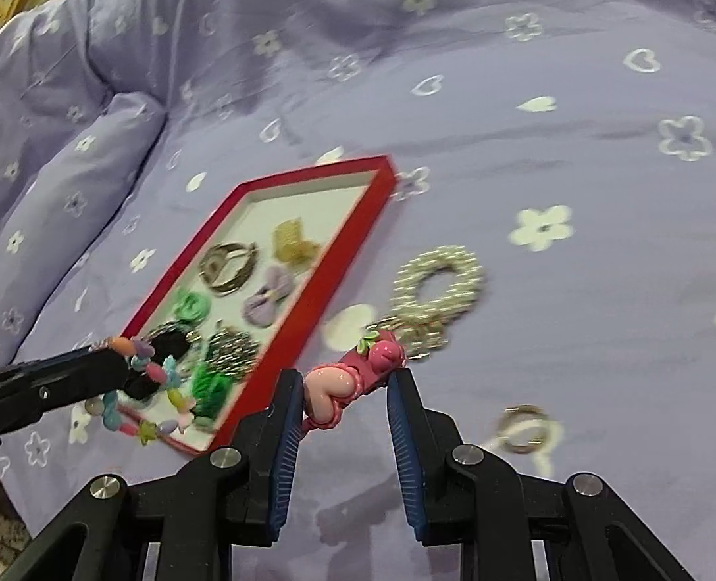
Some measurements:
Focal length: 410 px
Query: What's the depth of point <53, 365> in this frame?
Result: Approximately 13.3 centimetres.
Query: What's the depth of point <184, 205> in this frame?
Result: Approximately 54.4 centimetres.
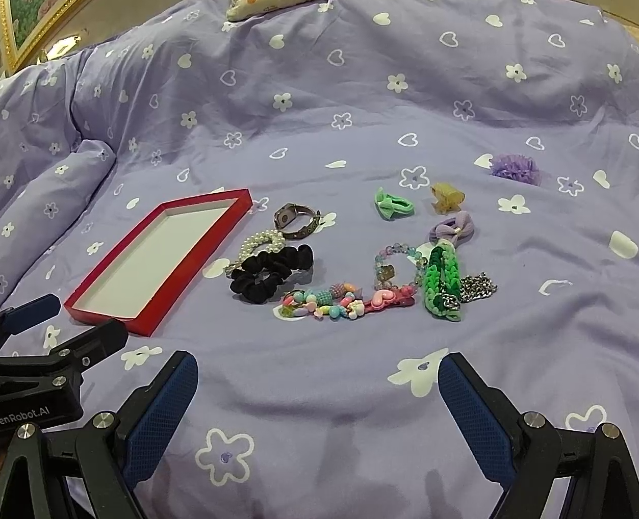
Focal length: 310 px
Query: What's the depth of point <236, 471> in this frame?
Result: Approximately 16.3 centimetres.
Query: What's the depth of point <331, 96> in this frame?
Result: Approximately 60.1 centimetres.
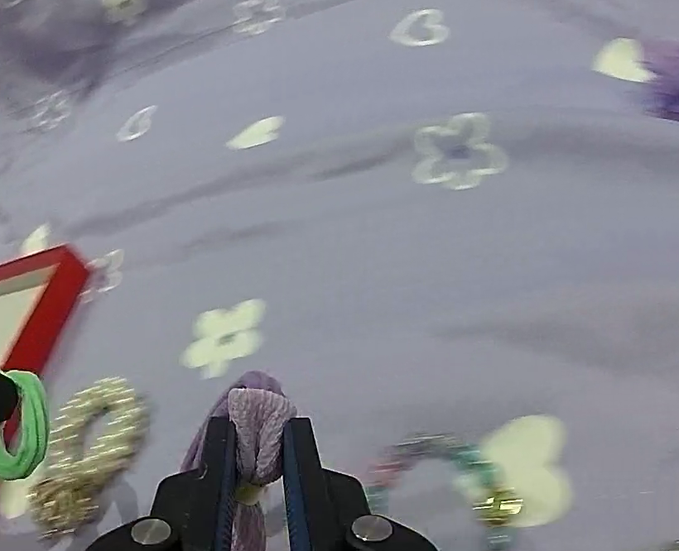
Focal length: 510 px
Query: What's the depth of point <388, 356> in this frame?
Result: Approximately 20.0 centimetres.
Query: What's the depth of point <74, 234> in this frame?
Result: Approximately 37.5 centimetres.
